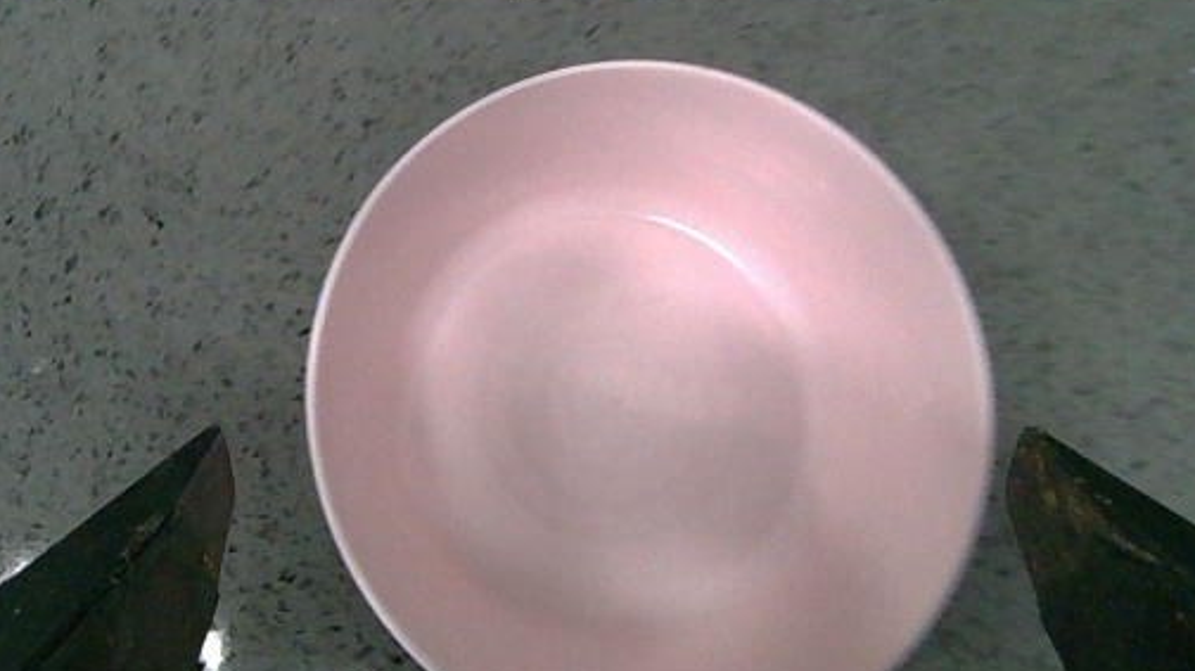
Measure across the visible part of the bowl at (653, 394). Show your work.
Actual size: about 12.1 cm
Edge pixels: (309, 412), (992, 412)
Apparent size = 992 - 309 = 683 px
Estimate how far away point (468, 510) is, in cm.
19.3
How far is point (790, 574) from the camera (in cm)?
18.8
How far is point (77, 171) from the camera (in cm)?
20.4
